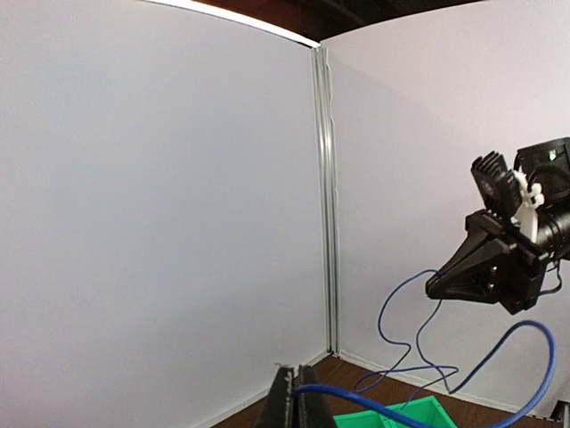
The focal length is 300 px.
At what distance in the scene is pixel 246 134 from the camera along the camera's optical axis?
25.80 inches

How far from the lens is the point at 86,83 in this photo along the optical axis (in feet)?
1.300

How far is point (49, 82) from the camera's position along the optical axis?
1.142 ft

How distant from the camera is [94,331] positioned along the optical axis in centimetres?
43.4

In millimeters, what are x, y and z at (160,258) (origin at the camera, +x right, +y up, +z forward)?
(-250, -67, 530)

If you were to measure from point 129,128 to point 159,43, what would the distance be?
0.189 metres

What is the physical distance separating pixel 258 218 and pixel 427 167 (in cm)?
41.3

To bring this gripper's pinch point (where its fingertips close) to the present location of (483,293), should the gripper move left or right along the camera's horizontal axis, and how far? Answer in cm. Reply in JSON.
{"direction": "right", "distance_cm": 17.8}

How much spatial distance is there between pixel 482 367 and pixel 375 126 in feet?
2.199

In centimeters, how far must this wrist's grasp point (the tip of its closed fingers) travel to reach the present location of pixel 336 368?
81.0

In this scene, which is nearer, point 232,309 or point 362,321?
point 232,309

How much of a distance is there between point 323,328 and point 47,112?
2.927ft

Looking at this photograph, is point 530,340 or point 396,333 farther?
point 396,333

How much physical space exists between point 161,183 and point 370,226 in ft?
1.732

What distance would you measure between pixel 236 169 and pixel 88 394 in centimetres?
56.3

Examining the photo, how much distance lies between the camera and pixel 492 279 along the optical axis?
0.225 metres

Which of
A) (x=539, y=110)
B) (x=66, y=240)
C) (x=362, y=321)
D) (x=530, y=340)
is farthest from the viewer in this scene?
(x=362, y=321)

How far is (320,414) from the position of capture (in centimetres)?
6.3

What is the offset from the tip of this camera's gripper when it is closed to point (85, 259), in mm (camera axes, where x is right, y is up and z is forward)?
(-354, -10, 333)

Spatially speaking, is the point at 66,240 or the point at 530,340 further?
the point at 530,340

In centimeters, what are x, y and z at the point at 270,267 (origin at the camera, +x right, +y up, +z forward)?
(-5.4, -10.8, 72.7)

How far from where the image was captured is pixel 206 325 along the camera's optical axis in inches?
23.74

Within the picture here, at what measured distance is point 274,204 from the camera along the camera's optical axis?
730mm

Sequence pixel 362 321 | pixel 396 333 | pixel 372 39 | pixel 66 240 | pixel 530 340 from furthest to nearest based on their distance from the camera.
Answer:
pixel 362 321 > pixel 396 333 > pixel 372 39 > pixel 530 340 > pixel 66 240

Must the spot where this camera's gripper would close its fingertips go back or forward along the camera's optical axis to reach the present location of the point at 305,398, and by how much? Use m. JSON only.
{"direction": "back", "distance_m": 0.022}

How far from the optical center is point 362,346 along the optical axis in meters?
0.849

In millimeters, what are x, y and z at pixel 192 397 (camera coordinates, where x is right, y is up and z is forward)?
(-225, -392, 573)
